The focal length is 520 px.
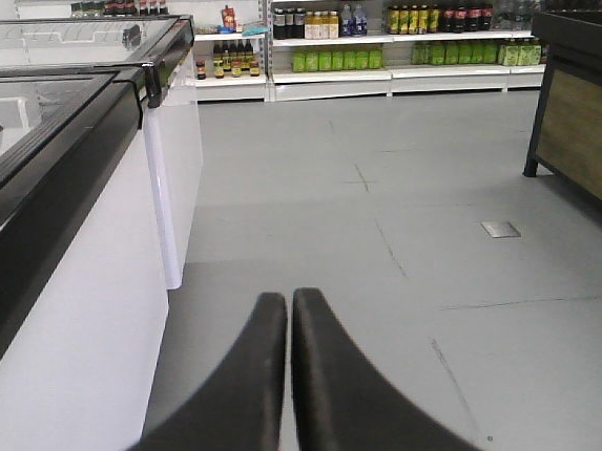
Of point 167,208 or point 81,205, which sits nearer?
point 81,205

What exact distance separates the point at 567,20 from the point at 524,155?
35.71 inches

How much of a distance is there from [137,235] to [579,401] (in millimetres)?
1147

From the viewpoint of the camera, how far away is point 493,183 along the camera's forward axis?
2491 mm

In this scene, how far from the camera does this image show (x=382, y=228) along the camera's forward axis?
2.107 m

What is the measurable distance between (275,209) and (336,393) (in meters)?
2.188

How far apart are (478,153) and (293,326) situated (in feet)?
9.561

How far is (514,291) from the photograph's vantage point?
68.06 inches

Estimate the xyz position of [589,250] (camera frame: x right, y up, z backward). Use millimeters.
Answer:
(1056, -88, -1954)

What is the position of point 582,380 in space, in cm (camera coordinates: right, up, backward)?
(72.4, -39.8, -139.4)

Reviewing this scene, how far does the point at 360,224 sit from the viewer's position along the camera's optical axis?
84.11 inches

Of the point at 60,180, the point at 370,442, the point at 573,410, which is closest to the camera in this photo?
the point at 370,442

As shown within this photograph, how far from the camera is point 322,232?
2.084 m

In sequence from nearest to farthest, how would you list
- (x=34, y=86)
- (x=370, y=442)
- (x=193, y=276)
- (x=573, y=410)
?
(x=370, y=442), (x=34, y=86), (x=573, y=410), (x=193, y=276)

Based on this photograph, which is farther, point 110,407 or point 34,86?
point 34,86

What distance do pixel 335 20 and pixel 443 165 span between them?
5.347 feet

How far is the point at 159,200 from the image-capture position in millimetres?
1054

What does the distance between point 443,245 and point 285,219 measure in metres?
0.642

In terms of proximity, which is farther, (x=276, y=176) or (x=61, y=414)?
(x=276, y=176)

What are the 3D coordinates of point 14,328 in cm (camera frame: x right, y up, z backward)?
(-21.3, -7.7, -38.8)

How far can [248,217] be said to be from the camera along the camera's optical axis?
2.201 m

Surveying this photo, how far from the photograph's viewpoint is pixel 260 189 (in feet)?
8.057

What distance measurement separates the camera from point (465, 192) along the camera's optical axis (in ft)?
7.866
